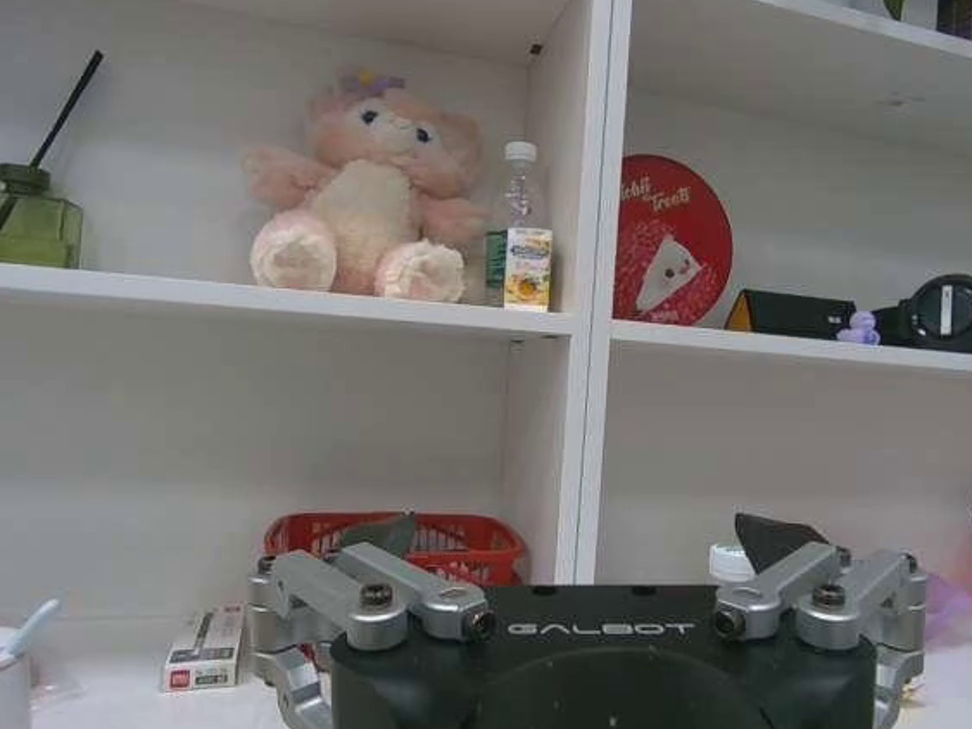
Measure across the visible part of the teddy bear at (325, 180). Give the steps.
True size: about 21.4 cm
Edge pixels: (246, 173), (464, 193)
Size in the image = sqrt((464 - 246)^2 + (193 - 173)^2) = 219 px
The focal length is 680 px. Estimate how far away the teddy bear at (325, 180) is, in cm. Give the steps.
Depth = focal length * true size / size in the image = 680 * 21.4 / 219 = 66.4 cm
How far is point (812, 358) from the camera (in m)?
0.67
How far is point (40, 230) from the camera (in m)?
0.62
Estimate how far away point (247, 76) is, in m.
0.71
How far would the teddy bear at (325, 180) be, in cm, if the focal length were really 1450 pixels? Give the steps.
Depth = focal length * true size / size in the image = 1450 * 21.4 / 219 = 141.7 cm
